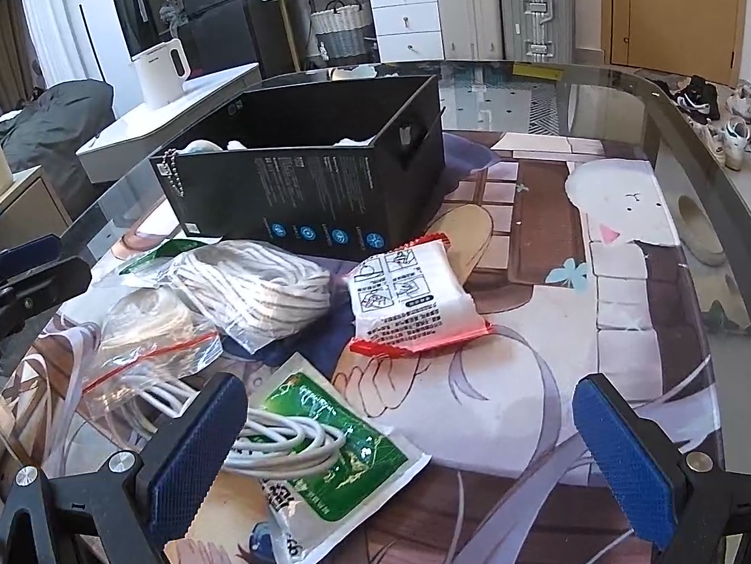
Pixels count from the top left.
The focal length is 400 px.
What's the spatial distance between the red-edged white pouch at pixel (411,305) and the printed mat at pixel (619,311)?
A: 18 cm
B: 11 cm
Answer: B
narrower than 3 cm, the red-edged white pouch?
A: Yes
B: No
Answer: B
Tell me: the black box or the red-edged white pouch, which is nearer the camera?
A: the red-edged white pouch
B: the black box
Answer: A
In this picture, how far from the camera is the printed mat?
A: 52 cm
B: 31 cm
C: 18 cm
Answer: C
